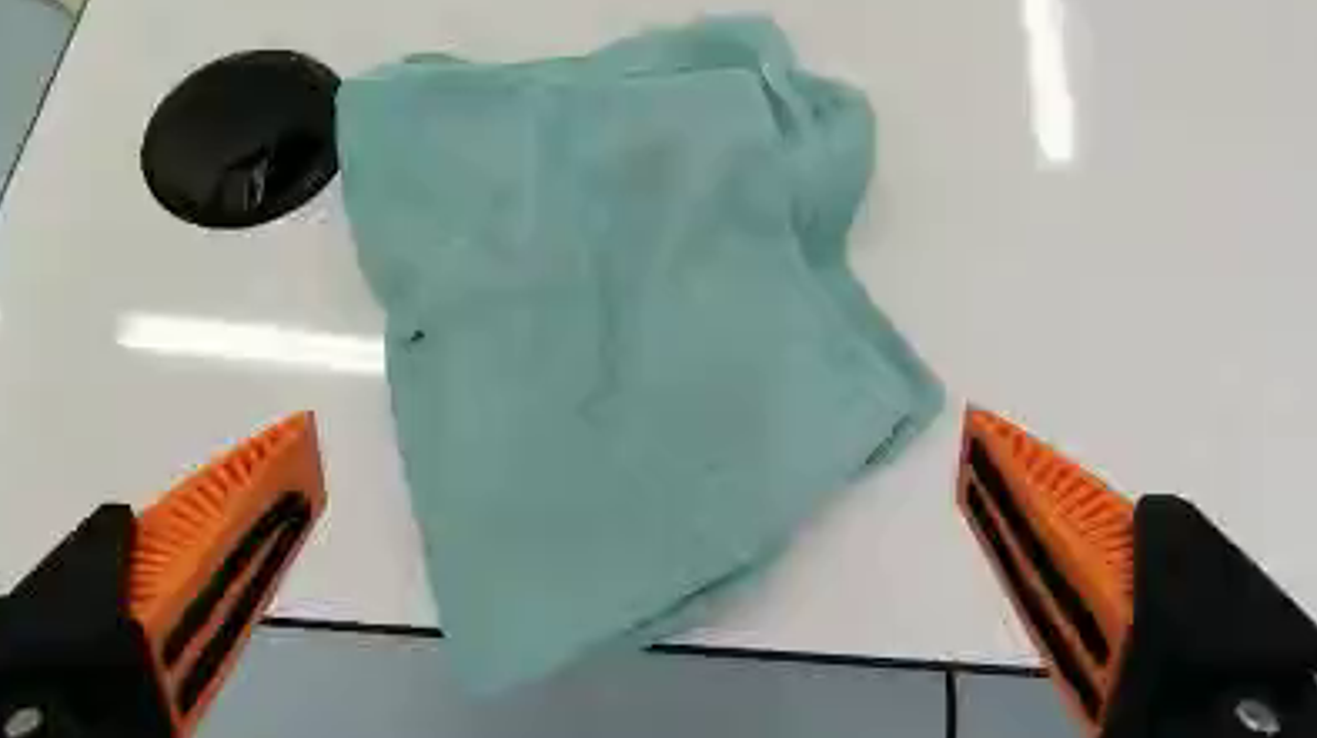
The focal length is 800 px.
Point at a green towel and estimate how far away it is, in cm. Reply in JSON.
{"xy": [646, 365], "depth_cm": 25.9}
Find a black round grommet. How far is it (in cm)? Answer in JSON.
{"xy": [238, 148], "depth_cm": 33.7}
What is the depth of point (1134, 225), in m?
0.32
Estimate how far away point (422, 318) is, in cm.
27.9
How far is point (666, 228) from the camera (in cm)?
27.3
